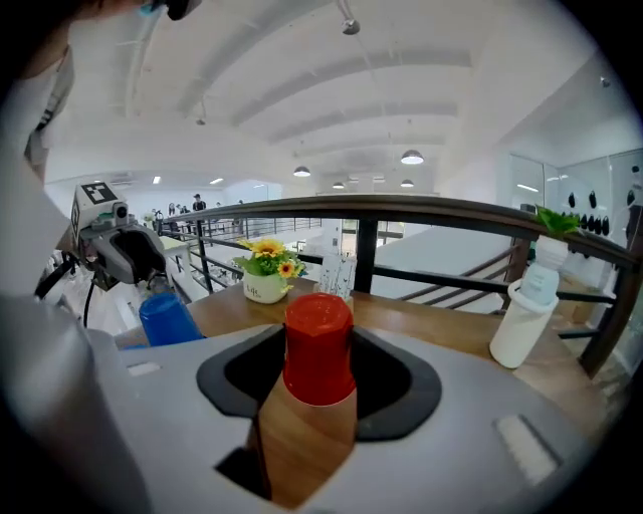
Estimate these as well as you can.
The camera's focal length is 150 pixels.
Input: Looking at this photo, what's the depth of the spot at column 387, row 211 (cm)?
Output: 41.0 centimetres
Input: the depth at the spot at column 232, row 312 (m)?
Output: 0.337 metres
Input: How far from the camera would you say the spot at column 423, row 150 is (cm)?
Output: 316.7 centimetres
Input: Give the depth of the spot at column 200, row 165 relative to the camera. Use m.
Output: 3.092 metres
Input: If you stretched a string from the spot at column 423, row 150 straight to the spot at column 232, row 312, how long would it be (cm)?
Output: 508.9 centimetres
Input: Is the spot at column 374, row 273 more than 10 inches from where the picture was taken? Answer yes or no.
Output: Yes
